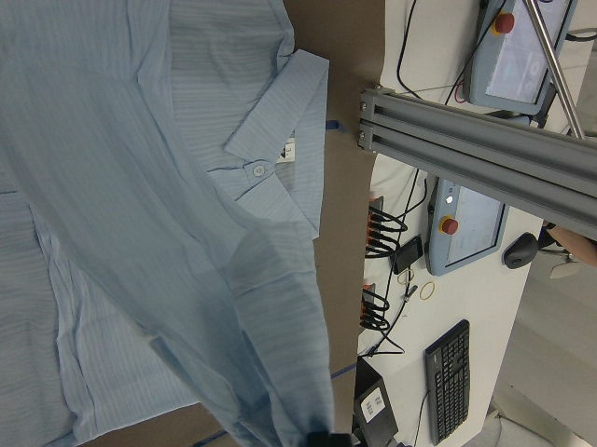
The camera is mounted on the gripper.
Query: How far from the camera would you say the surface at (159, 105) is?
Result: 36.9 centimetres
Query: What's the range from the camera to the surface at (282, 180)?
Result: 47.3 centimetres
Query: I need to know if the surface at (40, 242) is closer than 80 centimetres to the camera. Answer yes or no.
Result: yes
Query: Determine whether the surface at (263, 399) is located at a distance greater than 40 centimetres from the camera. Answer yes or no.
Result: no
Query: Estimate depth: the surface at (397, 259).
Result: 80.2 centimetres
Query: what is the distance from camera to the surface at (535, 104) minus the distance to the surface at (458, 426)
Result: -50.6 centimetres
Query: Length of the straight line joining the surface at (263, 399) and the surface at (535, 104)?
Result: 82.9 centimetres
